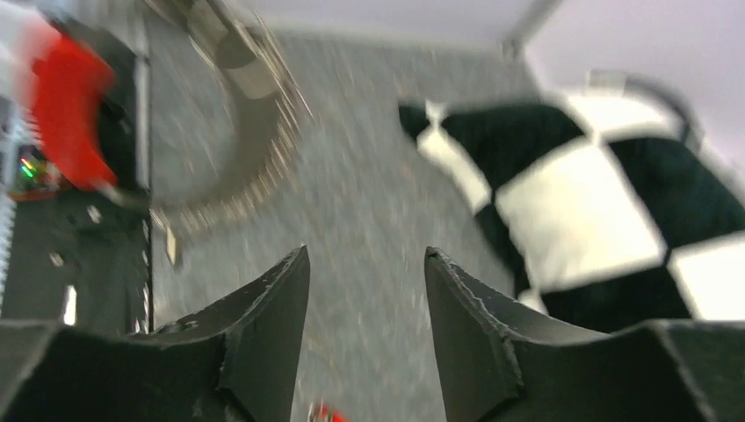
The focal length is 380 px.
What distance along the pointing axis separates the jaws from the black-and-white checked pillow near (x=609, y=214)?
18.3 centimeters
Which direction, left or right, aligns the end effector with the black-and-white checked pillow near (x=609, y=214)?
Right
